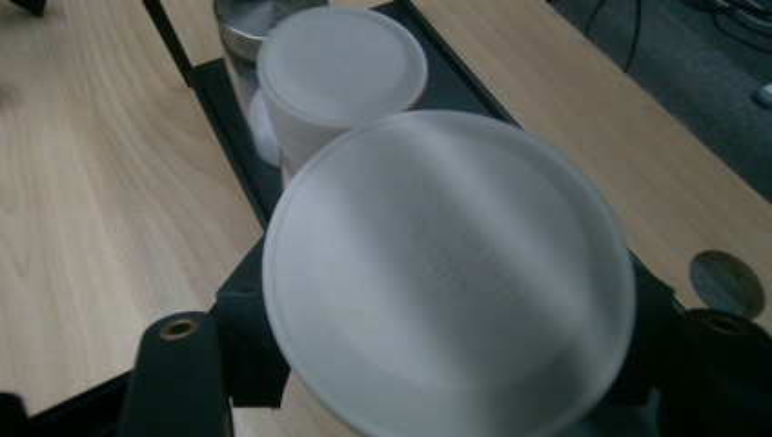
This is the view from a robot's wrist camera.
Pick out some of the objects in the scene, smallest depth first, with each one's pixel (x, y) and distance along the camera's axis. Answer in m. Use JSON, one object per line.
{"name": "clear glass jar", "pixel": [243, 24], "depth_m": 0.176}
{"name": "black tray", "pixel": [452, 86], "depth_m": 0.312}

